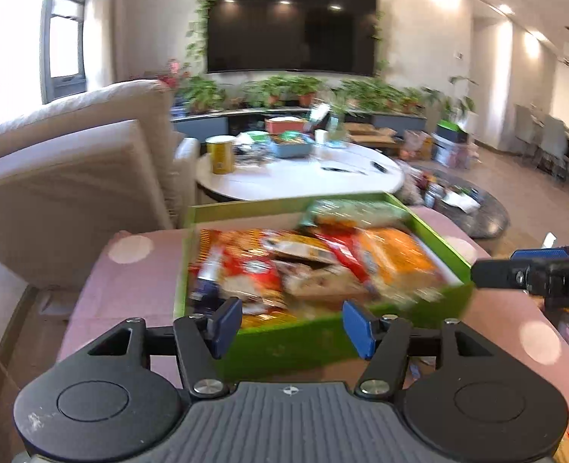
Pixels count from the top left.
- Point (427, 270) and point (449, 46): distance? Measure in meters. Digits only.
= 3.61
- Tell me if point (481, 327) is farther away than point (427, 270).
= Yes
- Of point (290, 23) and point (363, 84), which has the smaller depth?
= point (290, 23)
- Can you tell me which is farther away, point (96, 422) or point (449, 46)?
= point (449, 46)
- Give me the range from the camera to point (502, 102). Measure in meters. Digits only.
= 2.92
- how far point (290, 23) from point (502, 102)
Measure in meters. Digits only.
= 3.25
